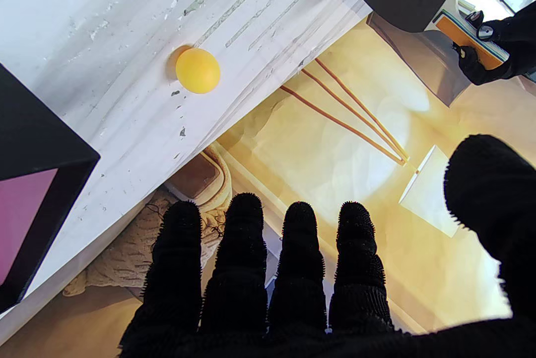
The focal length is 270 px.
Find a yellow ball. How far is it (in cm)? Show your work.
Position in the image: (198, 71)
Opposite edges: (183, 85), (212, 56)
Span in pixels = √((212 - 183)² + (85 - 56)²) = 41 px
Actual span ≈ 3.9 cm
Depth = focal length · actual span / span in pixels = 270 · 3.9 / 41 = 25.7 cm
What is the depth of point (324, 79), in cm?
73.2
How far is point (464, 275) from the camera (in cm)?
65.1
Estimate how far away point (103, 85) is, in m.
0.200
